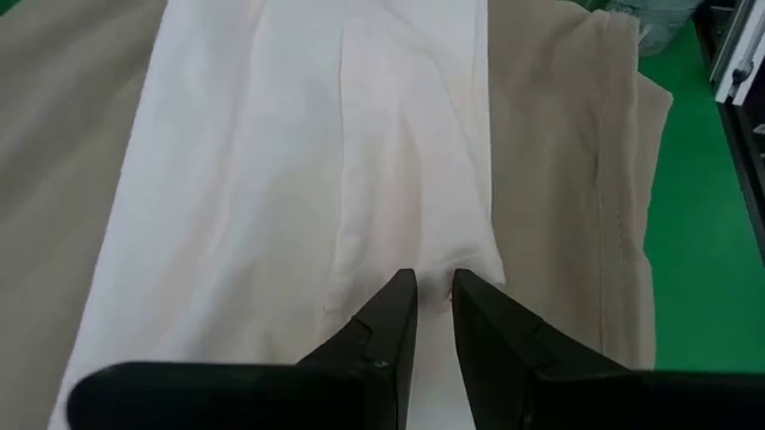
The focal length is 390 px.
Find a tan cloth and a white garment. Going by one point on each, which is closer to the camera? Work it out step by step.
Tan cloth: at (575, 102), depth ≈ 14.8 cm
White garment: at (304, 186), depth ≈ 12.6 cm
Depths: 12.6 < 14.8
Answer: white garment
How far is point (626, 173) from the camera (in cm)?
12.9
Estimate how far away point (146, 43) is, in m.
0.16
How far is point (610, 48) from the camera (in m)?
0.15
